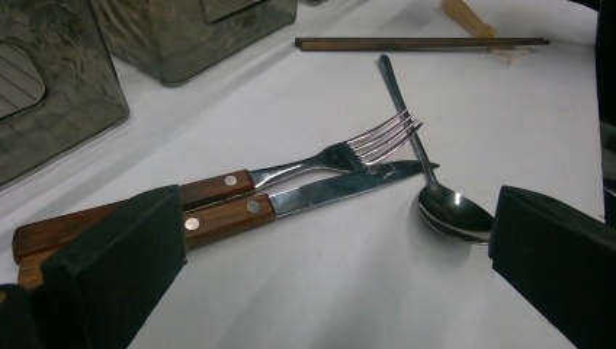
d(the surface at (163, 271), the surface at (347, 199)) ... 114 mm
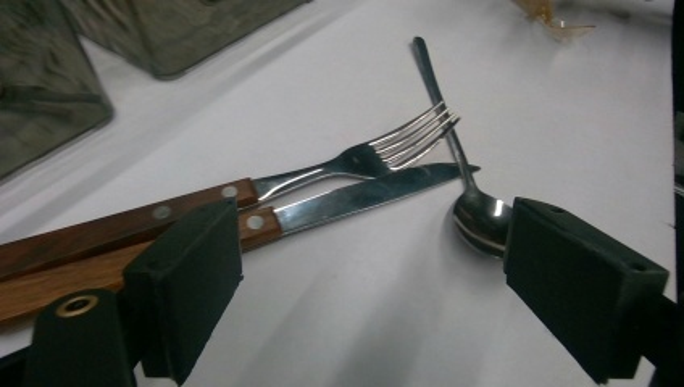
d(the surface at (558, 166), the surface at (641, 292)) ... 150 mm
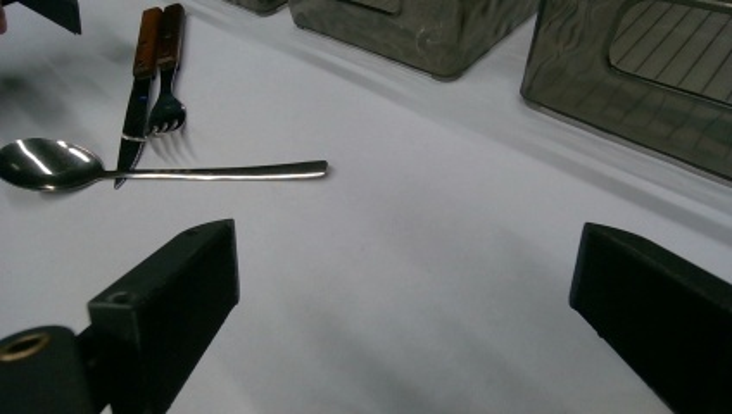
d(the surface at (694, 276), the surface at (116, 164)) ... 255 mm
